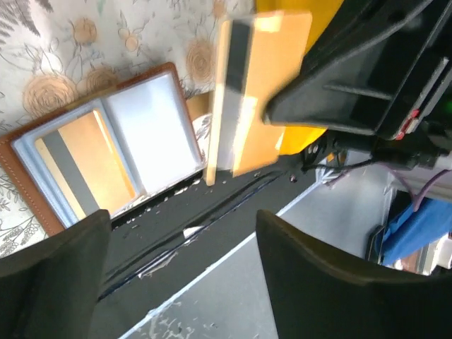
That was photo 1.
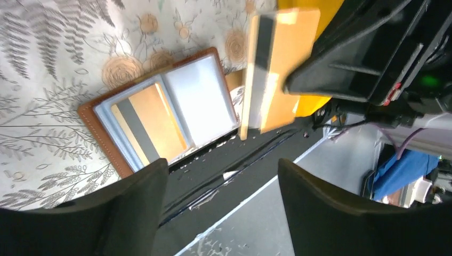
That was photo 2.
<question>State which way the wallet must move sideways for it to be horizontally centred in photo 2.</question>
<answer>right</answer>
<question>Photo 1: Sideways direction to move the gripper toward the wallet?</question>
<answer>left</answer>
